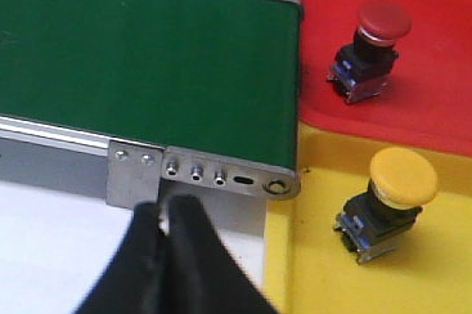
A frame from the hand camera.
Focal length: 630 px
select left or right: which way must the yellow button near column 404, row 178 move to be horizontally centred in the image?
a: right
b: left
Answer: b
With respect to the red button near column 381, row 19, is the yellow tray near column 464, row 313 on the right or the left as seen in the photo?
a: right
b: left
Answer: a
Would a 0.3 meters forward shift leave the gripper's fingertips short of the yellow tray near column 464, row 313?
a: Yes
b: No
Answer: b
Direction in the image for moving the yellow button near column 404, row 178 to the red button near column 381, row 19? Select up or down.
a: up
b: down
Answer: a
